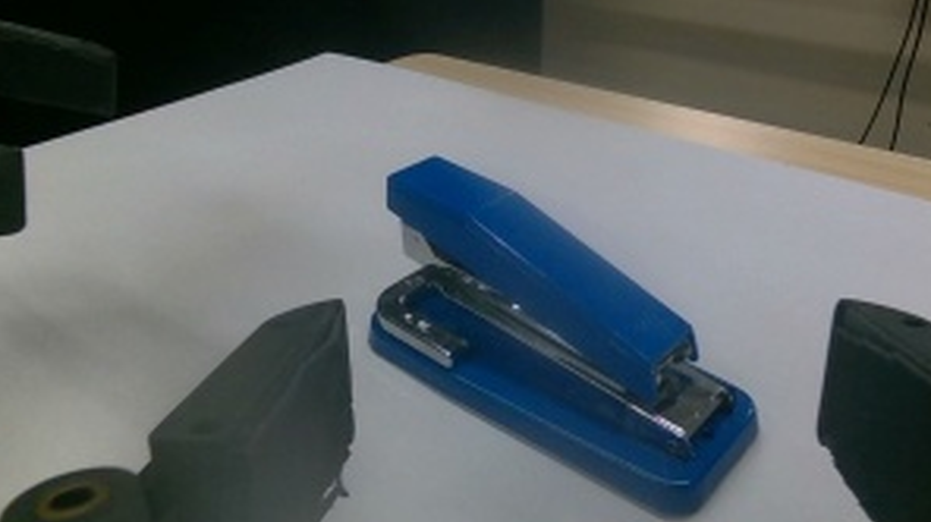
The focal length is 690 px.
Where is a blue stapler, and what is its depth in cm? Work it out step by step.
Location: (517, 322)
Edge pixels: (406, 247), (739, 455)
Span in pixels = sqrt((739 - 406)^2 + (455 - 247)^2) = 393 px
True span: about 12.9 cm
Distance from the camera = focal length * true span / span in pixels = 690 * 12.9 / 393 = 22.6 cm
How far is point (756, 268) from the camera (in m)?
0.277
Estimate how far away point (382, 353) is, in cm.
24.1
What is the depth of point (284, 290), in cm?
28.1
